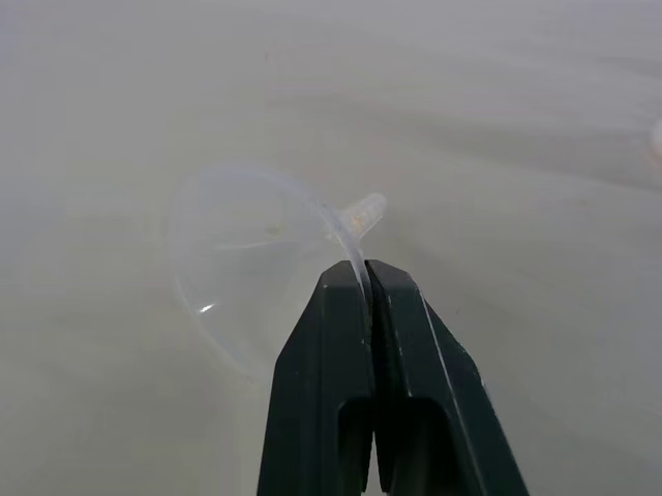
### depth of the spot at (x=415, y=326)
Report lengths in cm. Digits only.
6.8

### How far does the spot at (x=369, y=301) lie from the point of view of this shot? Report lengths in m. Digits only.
0.078

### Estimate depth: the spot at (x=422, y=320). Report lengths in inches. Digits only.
2.7

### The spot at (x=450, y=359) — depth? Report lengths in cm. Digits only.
6.4

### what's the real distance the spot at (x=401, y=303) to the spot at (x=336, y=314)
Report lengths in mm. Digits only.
12

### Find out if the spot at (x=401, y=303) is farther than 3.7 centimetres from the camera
yes

